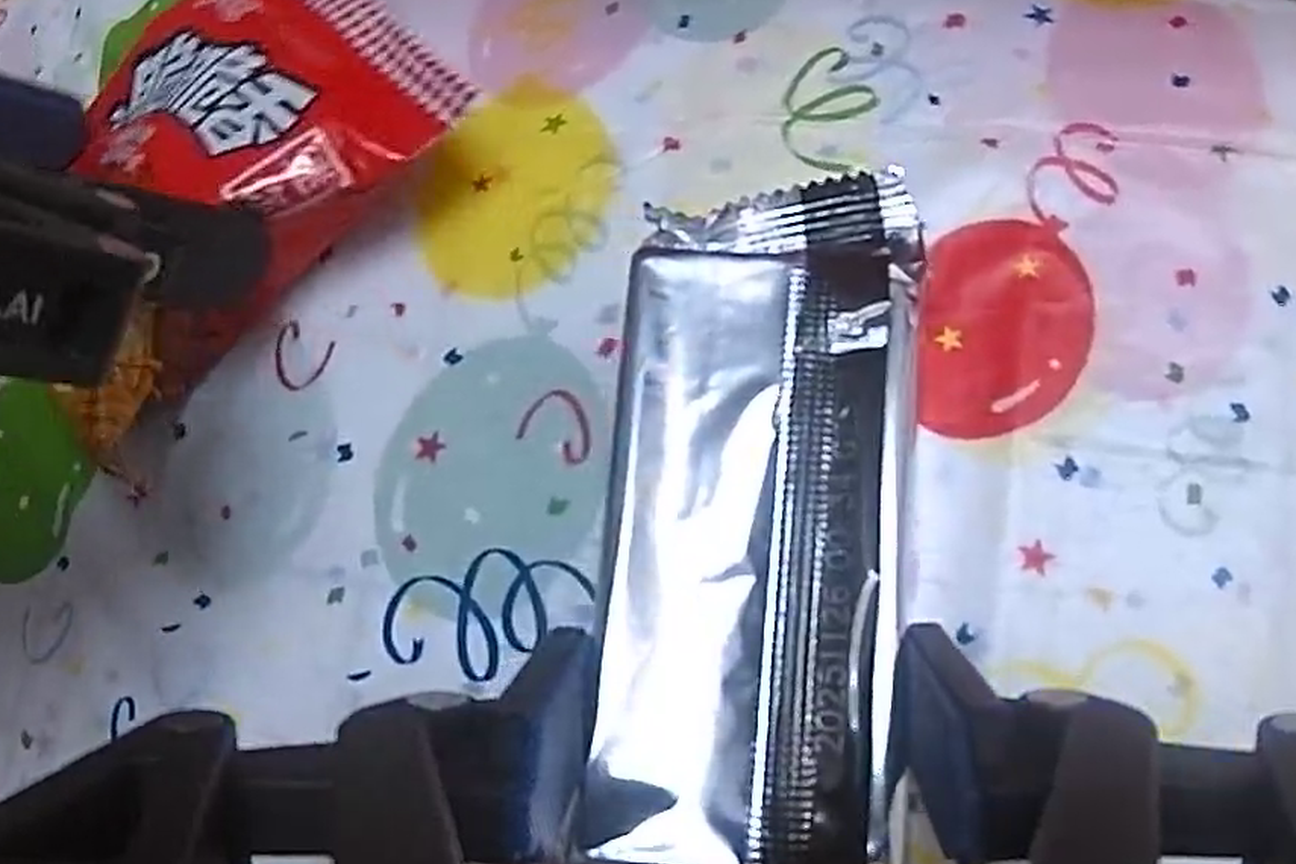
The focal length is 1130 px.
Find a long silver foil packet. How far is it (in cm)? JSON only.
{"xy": [737, 802], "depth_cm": 13.1}
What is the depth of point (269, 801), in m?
0.086
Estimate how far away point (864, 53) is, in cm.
22.0
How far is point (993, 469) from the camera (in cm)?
18.1
